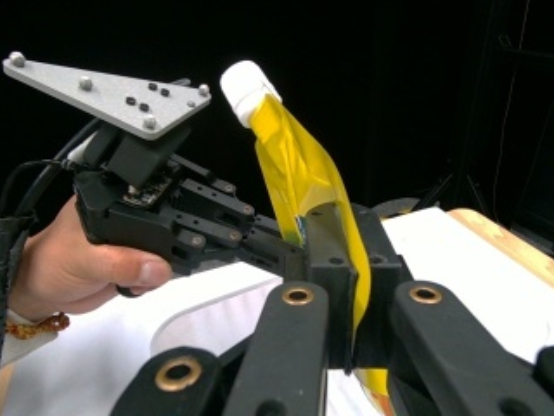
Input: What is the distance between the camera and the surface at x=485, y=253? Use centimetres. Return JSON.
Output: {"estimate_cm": 42}
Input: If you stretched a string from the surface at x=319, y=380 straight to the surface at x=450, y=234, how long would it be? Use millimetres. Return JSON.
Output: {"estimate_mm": 462}
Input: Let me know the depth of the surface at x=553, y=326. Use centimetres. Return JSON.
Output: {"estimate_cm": 33}
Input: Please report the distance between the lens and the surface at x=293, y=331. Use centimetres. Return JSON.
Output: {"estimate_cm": 6}
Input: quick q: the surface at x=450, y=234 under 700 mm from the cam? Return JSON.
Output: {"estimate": true}
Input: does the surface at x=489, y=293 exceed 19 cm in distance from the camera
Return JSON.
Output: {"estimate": true}
